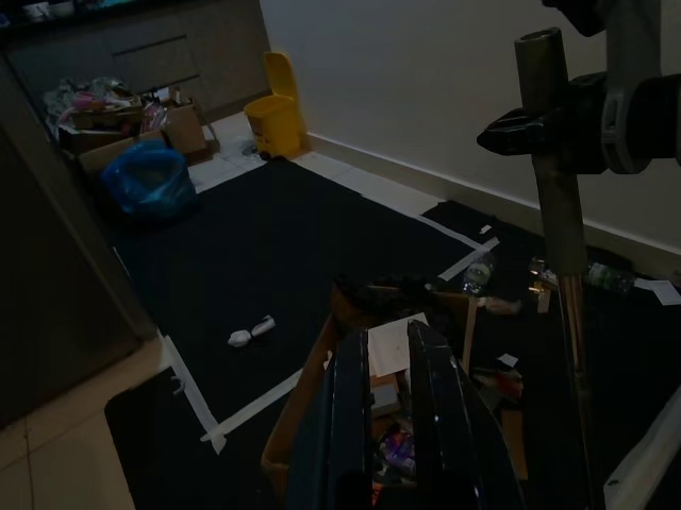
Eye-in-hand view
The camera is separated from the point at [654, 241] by 93cm.
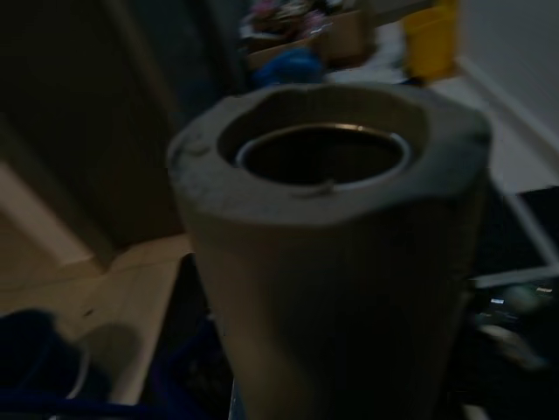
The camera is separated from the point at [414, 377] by 7cm.
